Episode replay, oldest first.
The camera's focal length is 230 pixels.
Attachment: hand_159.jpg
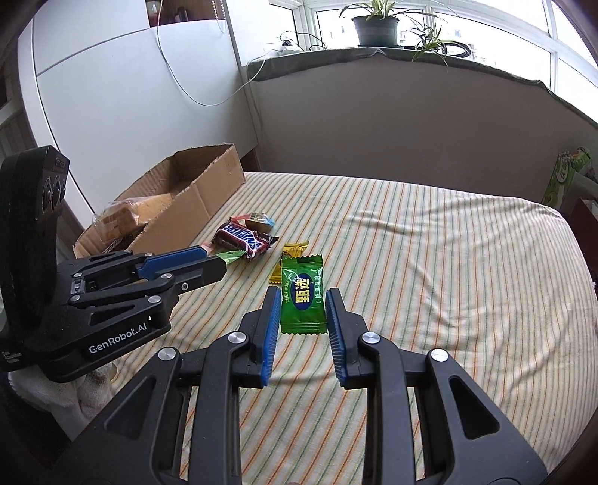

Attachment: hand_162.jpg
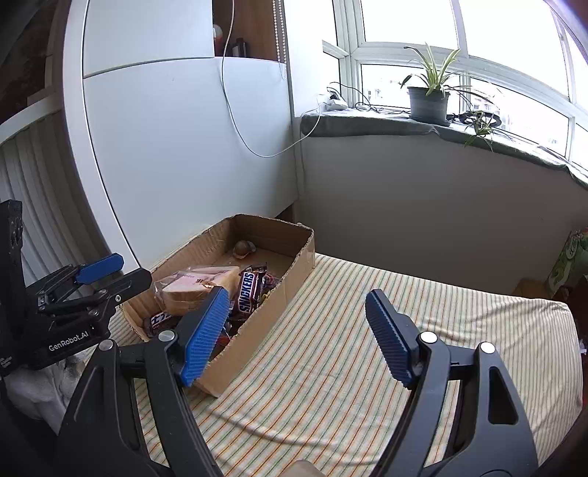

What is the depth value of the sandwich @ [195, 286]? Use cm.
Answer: 22.2cm.
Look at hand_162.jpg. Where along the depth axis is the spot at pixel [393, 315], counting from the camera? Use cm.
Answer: 8.6cm.
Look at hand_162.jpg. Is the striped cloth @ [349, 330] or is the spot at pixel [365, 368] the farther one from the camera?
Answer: The striped cloth @ [349, 330].
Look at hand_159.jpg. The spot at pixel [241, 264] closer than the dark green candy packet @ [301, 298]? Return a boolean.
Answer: False
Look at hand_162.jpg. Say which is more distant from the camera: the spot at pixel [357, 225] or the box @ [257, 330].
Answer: The spot at pixel [357, 225].
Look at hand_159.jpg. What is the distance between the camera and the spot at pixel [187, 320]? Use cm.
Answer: 18.3cm.
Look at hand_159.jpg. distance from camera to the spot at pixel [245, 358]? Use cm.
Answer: 7.1cm.
